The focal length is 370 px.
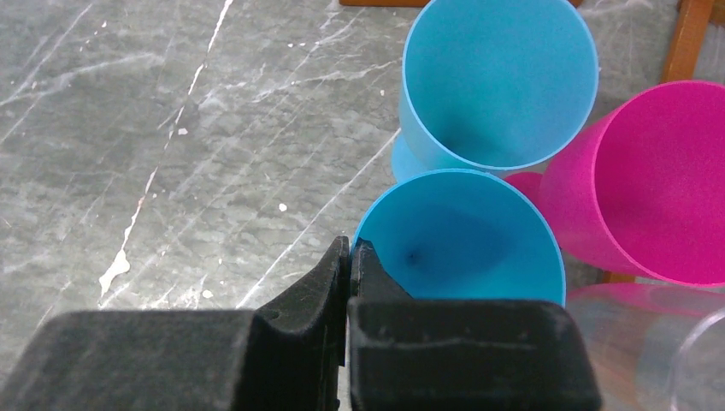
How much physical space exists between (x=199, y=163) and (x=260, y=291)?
0.398ft

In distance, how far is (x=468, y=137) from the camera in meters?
0.260

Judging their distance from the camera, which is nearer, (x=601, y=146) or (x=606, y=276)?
(x=601, y=146)

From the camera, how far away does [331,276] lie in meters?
0.104

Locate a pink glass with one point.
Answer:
[654,187]

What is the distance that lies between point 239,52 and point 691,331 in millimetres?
352

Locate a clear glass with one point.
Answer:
(658,342)

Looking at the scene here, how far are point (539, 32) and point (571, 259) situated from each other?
20.4 cm

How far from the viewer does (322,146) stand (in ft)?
1.045

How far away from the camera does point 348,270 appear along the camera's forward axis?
11.9cm

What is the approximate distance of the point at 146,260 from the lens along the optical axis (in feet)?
1.016

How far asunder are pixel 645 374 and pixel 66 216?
15.96 inches

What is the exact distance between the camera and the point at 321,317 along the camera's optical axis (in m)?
0.075

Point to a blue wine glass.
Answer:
(466, 235)

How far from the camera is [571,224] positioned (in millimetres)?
174

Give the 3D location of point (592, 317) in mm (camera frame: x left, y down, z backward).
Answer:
(-99, 50, -163)

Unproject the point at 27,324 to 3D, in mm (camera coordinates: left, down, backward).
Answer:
(284, 101, -305)

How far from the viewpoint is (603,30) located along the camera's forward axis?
0.327 metres

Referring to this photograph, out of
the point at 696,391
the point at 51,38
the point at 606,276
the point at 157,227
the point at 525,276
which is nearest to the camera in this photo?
the point at 696,391

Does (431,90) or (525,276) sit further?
(431,90)
